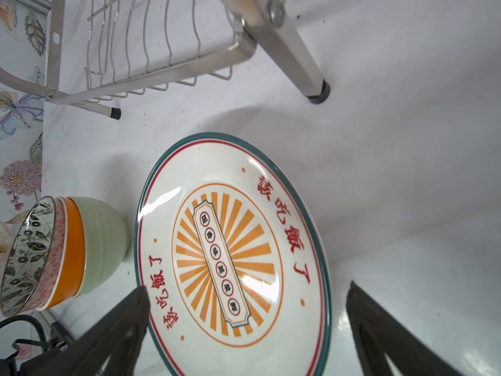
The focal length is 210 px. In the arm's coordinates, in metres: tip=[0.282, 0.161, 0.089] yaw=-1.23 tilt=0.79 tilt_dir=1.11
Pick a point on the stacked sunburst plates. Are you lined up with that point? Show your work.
Stacked sunburst plates: pixel (232, 254)
Where the gripper would land if lowered vertically: (288, 265)
Offset right in the picture ≈ -0.051 m
Offset up in the picture ≈ -0.003 m
Picture right, in the arm's axes = (cos(yaw), sin(yaw)) = (cos(-1.23), sin(-1.23)) = (0.334, -0.942)
Picture up, in the arm's axes = (-sin(yaw), cos(yaw)) = (0.942, 0.334)
Move = offset right × picture right + offset up × picture up = -0.051 × (0.334, -0.942) + (-0.003) × (0.942, 0.334) = (-0.020, 0.047) m
Goal = tip + move = (0.282, 0.161) + (-0.020, 0.047) = (0.262, 0.208) m
Distance to move = √((-0.020)² + 0.047²) = 0.051 m
Lined up (within 0.02 m)? 0.051 ≥ 0.02, so no
